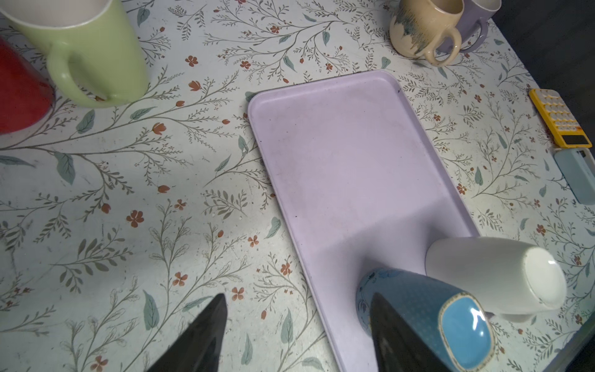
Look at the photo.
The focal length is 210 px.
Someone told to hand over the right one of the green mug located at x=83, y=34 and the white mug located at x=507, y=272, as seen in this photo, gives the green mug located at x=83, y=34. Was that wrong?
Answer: Yes
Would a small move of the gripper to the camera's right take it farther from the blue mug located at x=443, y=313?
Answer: No
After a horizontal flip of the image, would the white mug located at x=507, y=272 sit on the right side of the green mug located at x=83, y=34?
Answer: No
